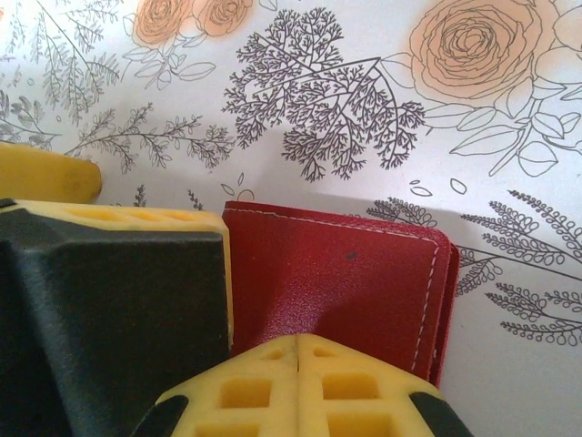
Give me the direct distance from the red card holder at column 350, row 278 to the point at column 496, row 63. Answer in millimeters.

70

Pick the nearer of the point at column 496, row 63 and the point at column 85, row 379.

point at column 85, row 379

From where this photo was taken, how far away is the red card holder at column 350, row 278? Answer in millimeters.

88

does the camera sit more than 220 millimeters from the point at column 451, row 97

No.

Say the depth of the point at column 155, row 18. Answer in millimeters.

156

